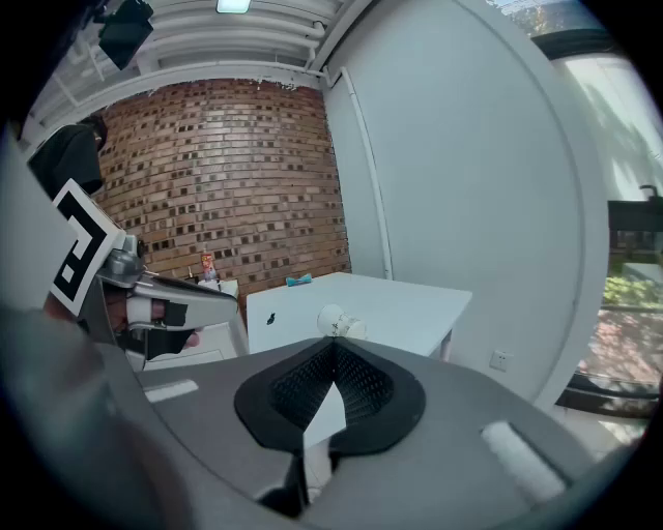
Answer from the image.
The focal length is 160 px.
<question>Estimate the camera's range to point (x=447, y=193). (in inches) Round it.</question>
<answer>Approximately 21 in.</answer>
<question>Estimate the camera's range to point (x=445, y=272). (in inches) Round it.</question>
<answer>Approximately 24 in.</answer>
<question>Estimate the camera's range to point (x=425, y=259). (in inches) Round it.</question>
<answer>Approximately 27 in.</answer>
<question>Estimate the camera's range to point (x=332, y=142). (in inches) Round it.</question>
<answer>Approximately 45 in.</answer>
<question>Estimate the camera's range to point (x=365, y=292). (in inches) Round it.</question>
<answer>Approximately 23 in.</answer>
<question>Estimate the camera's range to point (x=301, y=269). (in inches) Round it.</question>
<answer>Approximately 42 in.</answer>
